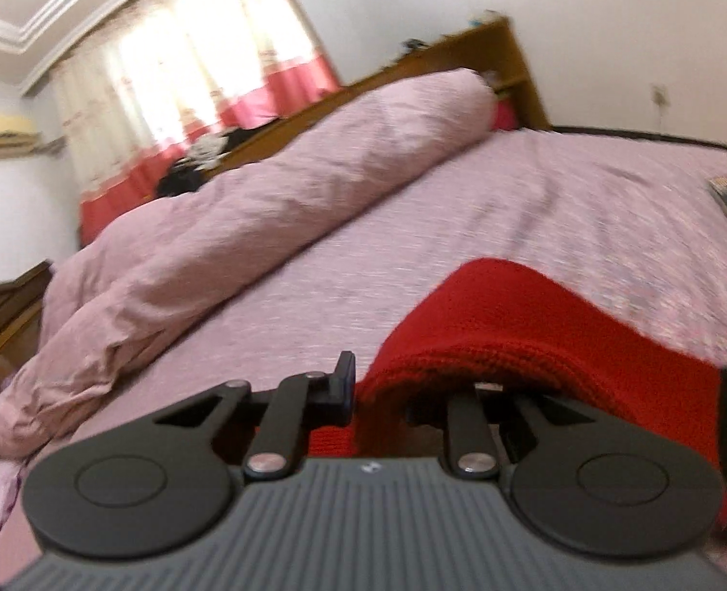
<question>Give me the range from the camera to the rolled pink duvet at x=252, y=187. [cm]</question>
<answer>Roughly 68.8 centimeters from the viewpoint.</answer>
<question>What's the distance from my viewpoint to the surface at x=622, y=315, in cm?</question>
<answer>I'd estimate 21.3 centimeters.</answer>
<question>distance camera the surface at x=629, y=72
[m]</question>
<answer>0.968 meters.</answer>
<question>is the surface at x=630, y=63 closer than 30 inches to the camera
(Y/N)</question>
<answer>N.</answer>
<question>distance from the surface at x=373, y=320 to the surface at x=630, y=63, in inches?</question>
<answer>My estimate is 61.6 inches.</answer>
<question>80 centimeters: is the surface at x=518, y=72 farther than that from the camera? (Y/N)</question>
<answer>Y.</answer>
